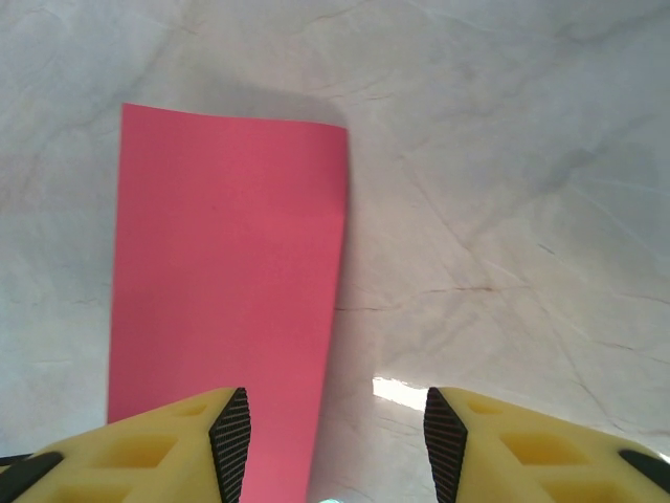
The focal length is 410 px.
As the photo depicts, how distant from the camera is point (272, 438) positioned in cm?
20.0

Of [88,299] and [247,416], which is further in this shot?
[88,299]

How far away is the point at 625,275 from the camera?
12.4cm

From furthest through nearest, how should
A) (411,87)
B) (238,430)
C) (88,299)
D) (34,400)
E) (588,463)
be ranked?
1. (34,400)
2. (88,299)
3. (411,87)
4. (238,430)
5. (588,463)

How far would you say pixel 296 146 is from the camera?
176mm

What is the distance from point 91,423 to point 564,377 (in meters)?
0.329

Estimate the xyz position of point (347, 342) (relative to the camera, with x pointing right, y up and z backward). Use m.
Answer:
(0.007, -0.039, -0.181)

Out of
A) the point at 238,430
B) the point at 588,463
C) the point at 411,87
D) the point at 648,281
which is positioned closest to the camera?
the point at 588,463

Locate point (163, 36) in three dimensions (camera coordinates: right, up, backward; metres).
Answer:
(-0.087, 0.114, -0.214)

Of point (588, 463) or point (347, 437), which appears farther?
point (347, 437)

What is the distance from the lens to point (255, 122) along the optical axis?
18.2 cm

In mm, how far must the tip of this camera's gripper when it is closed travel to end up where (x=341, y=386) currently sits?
96

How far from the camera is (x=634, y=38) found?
115 millimetres

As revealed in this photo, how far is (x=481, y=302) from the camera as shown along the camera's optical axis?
0.148 m

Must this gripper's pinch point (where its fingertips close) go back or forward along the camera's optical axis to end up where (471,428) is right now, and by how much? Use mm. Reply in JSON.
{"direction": "back", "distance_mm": 24}

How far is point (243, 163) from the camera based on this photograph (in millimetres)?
185

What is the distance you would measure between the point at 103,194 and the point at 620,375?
284 mm

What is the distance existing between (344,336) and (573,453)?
12.3cm

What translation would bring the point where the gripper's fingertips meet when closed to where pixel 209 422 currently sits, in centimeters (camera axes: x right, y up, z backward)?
(-2.3, 0.5, 2.1)

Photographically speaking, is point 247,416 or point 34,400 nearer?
point 247,416

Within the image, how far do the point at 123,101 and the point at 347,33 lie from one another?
151 millimetres

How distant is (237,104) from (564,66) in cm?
13.6

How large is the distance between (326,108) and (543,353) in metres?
0.124

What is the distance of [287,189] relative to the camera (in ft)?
0.591

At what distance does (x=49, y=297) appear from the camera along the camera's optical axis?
32.2 centimetres

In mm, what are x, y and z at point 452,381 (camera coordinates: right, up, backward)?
(47, -50, -158)

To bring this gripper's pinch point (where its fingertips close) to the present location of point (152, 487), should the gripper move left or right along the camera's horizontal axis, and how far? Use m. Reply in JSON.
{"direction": "left", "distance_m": 0.025}
